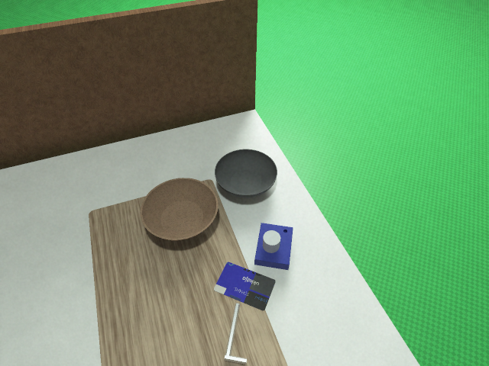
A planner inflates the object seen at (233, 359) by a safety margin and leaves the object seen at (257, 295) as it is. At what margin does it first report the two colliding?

0.6cm

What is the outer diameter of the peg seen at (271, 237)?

2.8cm

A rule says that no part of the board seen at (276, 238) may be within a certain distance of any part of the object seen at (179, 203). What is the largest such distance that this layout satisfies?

7.9cm

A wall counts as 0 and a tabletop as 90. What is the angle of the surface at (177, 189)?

41°

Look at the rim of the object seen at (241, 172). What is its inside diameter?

11.8cm

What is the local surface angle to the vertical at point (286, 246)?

90°

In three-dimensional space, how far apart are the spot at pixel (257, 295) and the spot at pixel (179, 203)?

22.5cm

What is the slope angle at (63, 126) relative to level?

90°

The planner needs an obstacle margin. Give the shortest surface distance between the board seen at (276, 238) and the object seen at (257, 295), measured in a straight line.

1.2cm

